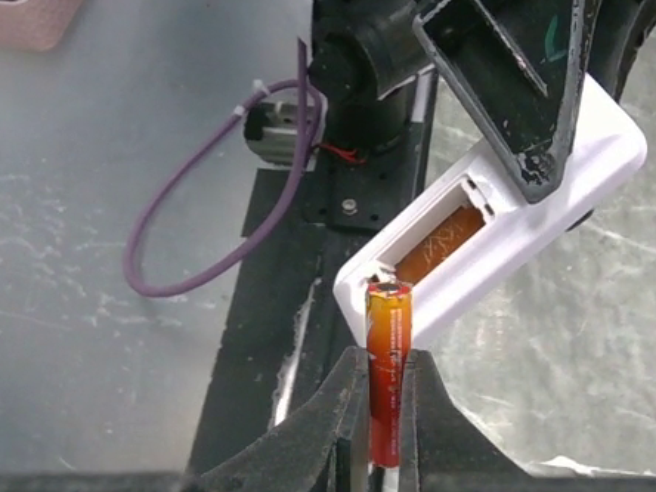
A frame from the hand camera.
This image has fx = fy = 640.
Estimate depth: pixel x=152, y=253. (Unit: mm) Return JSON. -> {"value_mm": 502}
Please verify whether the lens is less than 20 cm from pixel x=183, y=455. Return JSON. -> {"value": false}
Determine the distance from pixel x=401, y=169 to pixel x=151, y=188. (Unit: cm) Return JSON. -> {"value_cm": 19.9}
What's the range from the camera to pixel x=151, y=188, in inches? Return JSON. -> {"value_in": 21.0}
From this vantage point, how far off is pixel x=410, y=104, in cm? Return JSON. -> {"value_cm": 54.7}
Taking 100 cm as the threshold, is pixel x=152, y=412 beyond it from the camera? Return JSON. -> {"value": false}
